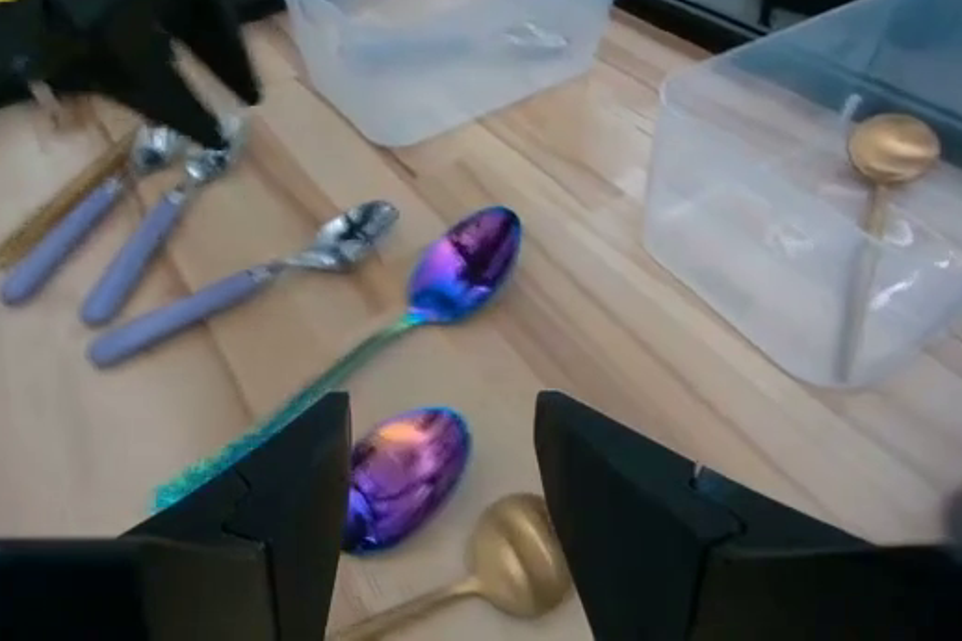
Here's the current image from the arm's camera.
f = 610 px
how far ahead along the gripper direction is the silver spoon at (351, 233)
20.8 cm
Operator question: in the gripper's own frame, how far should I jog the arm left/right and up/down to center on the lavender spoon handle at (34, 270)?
20.4 cm to the left / 3.9 cm down
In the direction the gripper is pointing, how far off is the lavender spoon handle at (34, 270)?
21.2 cm
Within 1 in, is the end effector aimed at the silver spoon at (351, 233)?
no
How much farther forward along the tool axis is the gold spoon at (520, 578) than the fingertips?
5.7 cm
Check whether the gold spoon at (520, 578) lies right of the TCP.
yes
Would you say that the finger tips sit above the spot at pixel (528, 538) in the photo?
yes
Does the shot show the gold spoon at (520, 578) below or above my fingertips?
below
